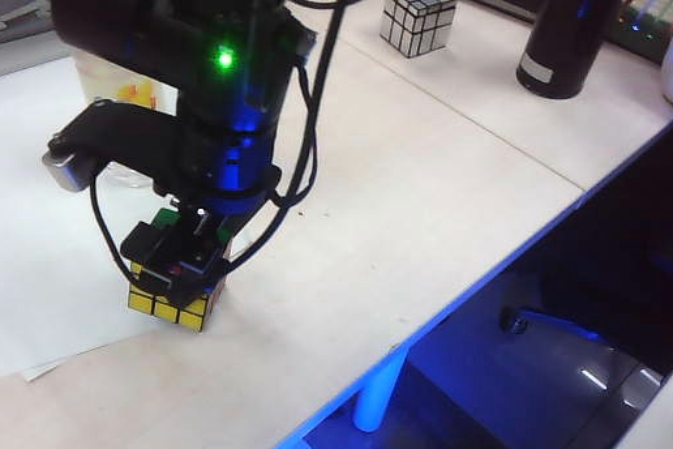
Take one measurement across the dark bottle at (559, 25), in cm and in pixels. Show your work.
Real span ≈ 7.1 cm
Edge pixels: (537, 15), (601, 45)
Span in the image = √((601 - 537)² + (45 - 15)²) = 71 px
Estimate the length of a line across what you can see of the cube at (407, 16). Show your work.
Real span ≈ 7.7 cm
Edge pixels: (384, 12), (451, 24)
Span in the image = √((451 - 384)² + (24 - 12)²) = 68 px
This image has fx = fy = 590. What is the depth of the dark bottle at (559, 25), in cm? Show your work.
Depth = focal length × real span / span in the image = 590 × 7.1 / 71 = 59.0 cm
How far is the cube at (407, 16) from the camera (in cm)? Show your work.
Depth = focal length × real span / span in the image = 590 × 7.7 / 68 = 66.8 cm
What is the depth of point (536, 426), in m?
1.278
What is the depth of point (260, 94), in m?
0.291
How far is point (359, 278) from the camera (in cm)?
49.1
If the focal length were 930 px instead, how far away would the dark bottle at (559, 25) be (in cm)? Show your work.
Depth = focal length × real span / span in the image = 930 × 7.1 / 71 = 93.0 cm
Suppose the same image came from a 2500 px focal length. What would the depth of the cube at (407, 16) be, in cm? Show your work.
Depth = focal length × real span / span in the image = 2500 × 7.7 / 68 = 283.1 cm
